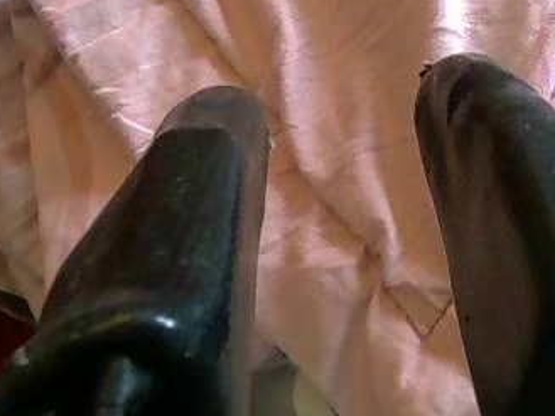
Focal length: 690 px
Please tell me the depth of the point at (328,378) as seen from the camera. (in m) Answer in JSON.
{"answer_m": 0.232}
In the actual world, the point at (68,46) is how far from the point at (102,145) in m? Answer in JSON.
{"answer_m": 0.042}
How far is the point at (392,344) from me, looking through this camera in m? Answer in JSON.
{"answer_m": 0.219}
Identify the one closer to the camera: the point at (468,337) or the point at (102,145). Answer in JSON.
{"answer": "point at (468,337)"}
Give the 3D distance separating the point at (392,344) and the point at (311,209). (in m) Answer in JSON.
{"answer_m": 0.053}
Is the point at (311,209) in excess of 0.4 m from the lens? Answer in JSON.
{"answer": false}
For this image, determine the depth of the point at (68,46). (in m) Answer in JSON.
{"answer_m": 0.276}
